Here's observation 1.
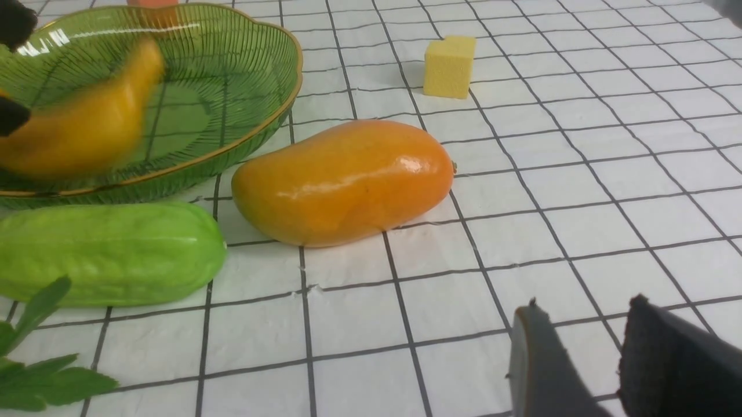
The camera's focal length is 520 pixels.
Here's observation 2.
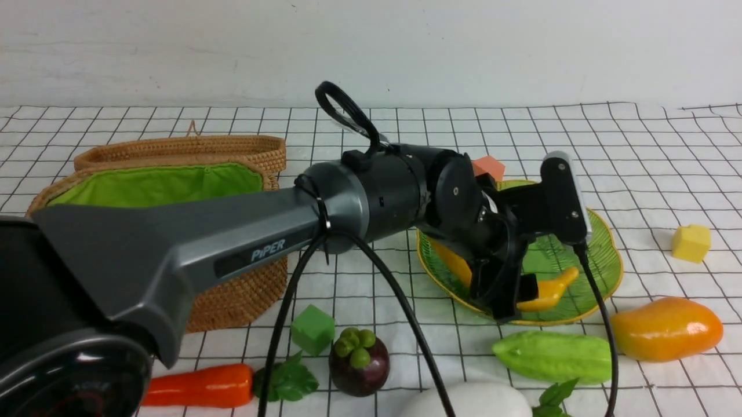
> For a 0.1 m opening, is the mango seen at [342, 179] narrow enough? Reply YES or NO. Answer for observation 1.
YES
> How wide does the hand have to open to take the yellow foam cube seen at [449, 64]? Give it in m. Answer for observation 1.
0.037
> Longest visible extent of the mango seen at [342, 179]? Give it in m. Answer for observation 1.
0.114
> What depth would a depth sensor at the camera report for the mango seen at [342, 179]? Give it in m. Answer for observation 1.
0.267
